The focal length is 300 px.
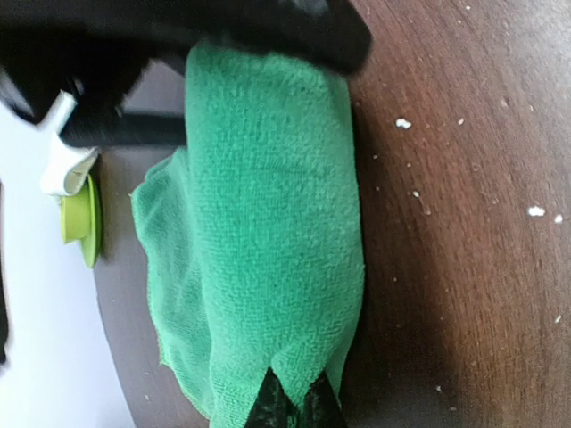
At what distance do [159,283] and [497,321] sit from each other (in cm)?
18.7

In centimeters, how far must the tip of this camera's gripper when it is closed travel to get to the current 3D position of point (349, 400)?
3.5

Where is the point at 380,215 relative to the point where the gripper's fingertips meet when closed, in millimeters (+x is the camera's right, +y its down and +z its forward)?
(28, -56, 6)

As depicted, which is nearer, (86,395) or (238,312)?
(238,312)

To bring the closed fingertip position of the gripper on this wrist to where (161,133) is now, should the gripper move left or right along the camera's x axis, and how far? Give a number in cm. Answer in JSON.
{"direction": "left", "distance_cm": 4.8}

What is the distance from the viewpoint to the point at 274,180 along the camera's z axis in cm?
7.4

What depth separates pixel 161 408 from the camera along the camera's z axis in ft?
0.894

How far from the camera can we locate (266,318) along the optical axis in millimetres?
80

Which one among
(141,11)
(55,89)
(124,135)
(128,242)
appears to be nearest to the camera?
(141,11)

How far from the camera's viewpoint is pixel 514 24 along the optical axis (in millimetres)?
61

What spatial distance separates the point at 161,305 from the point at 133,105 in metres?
0.211

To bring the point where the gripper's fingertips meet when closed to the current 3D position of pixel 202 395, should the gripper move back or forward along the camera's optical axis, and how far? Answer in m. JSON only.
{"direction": "forward", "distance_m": 0.064}

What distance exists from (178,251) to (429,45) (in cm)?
16.0

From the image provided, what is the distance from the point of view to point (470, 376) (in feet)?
0.254

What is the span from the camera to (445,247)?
0.084 m

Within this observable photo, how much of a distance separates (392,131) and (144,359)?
1.097ft

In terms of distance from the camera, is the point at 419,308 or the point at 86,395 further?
the point at 86,395

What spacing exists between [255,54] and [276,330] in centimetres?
7.3

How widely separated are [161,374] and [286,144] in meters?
0.277

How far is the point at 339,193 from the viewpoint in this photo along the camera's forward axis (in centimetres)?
8.1

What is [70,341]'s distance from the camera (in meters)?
0.385

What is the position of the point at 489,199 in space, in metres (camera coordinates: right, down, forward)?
(0.057, -0.007, 0.074)

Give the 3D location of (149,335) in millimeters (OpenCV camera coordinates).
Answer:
(-142, 111, 260)

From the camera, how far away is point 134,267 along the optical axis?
27.1cm

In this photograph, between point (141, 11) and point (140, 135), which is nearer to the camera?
point (141, 11)

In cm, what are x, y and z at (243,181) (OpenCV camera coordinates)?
(-1.2, -1.0, 7.3)

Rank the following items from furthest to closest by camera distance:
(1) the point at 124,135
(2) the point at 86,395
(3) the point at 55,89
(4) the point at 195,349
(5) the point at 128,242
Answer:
(2) the point at 86,395
(5) the point at 128,242
(4) the point at 195,349
(1) the point at 124,135
(3) the point at 55,89
